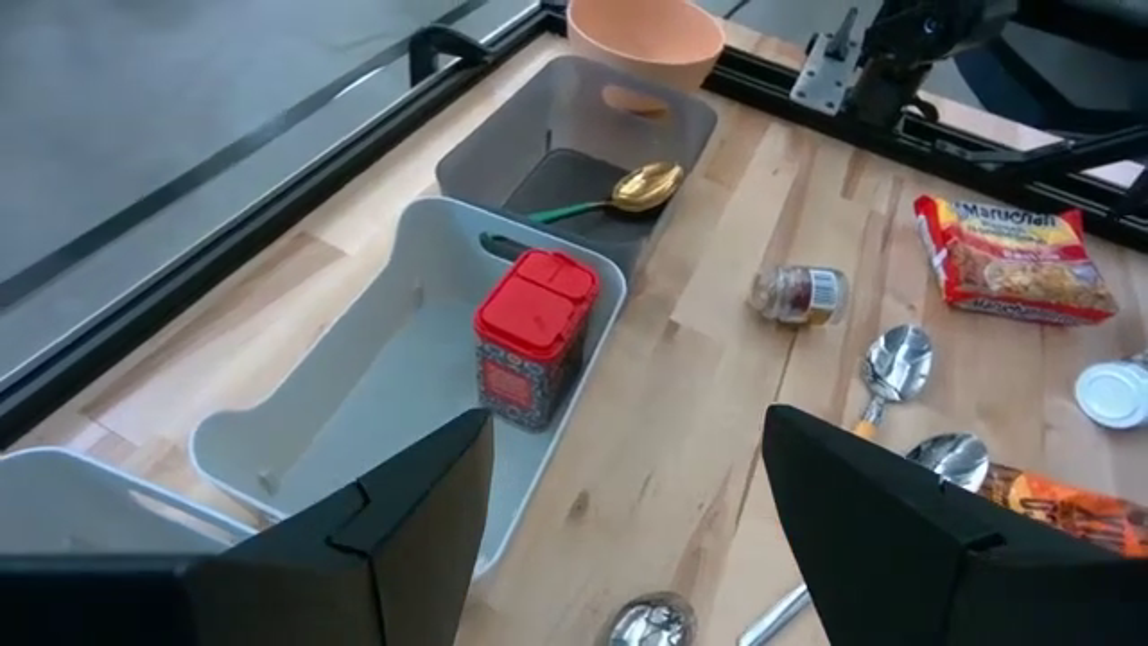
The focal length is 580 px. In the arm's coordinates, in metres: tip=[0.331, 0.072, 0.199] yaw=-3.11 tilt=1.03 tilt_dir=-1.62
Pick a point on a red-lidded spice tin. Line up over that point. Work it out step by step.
Red-lidded spice tin: pixel (535, 338)
Going straight down, the gripper lands: below the image
Offset right in the image ≈ -0.016 m
Offset up in the image ≈ 0.121 m
Image right, in the arm's axes = (cos(yaw), sin(yaw)) = (cos(-3.11), sin(-3.11)) = (-1.000, -0.032)
Image up, in the arm's axes = (-sin(yaw), cos(yaw)) = (0.032, -1.000)
Move = offset right × image right + offset up × image up = -0.016 × (-1.000, -0.032) + 0.121 × (0.032, -1.000) = (0.020, -0.120) m
Target = tip + move = (0.331, 0.072) + (0.020, -0.120) = (0.351, -0.048) m
Distance to move = √(0.020² + (-0.120)²) = 0.122 m
Lined up already (within 0.02 m)? 0.122 ≥ 0.02, so no
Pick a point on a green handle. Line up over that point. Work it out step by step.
Green handle: pixel (567, 210)
Going straight down, the gripper lands: below the image
Offset right in the image ≈ 0.004 m
Offset up in the image ≈ 0.294 m
Image right, in the arm's axes = (cos(yaw), sin(yaw)) = (cos(-3.11), sin(-3.11)) = (-1.000, -0.032)
Image up, in the arm's axes = (-sin(yaw), cos(yaw)) = (0.032, -1.000)
Move = offset right × image right + offset up × image up = 0.004 × (-1.000, -0.032) + 0.294 × (0.032, -1.000) = (0.005, -0.294) m
Target = tip + move = (0.331, 0.072) + (0.005, -0.294) = (0.336, -0.222) m
Distance to move = √(0.005² + (-0.294)²) = 0.294 m
Lined up already (within 0.02 m)? 0.294 ≥ 0.02, so no
